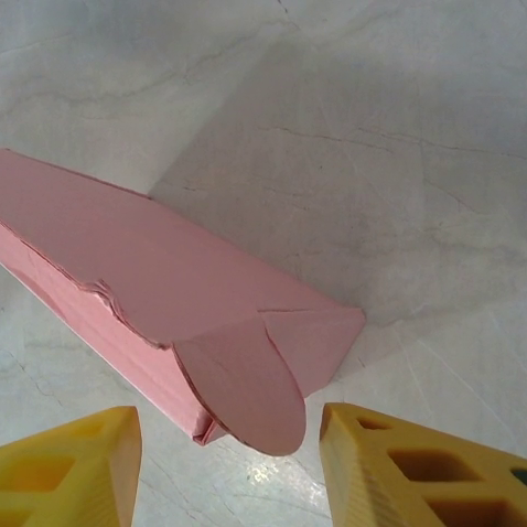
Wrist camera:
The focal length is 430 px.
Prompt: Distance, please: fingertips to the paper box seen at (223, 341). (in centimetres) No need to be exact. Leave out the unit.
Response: 2

